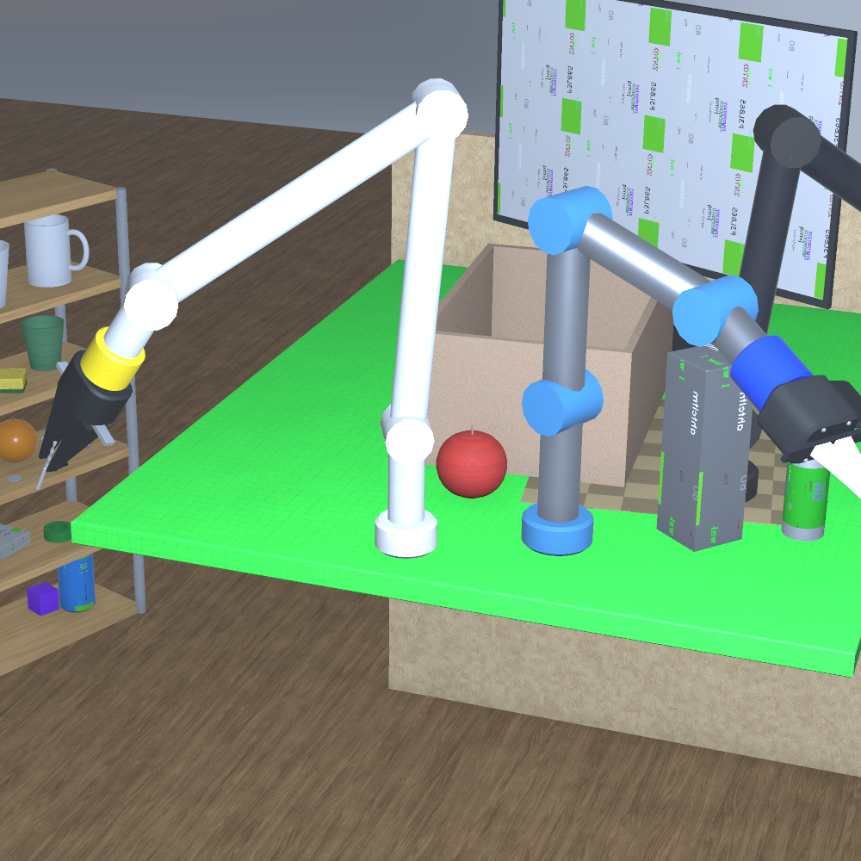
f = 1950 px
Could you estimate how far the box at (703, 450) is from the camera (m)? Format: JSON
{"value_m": 2.12}
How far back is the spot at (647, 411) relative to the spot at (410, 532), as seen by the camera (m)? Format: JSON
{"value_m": 0.34}
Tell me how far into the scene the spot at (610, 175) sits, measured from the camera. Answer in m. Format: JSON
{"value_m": 2.81}
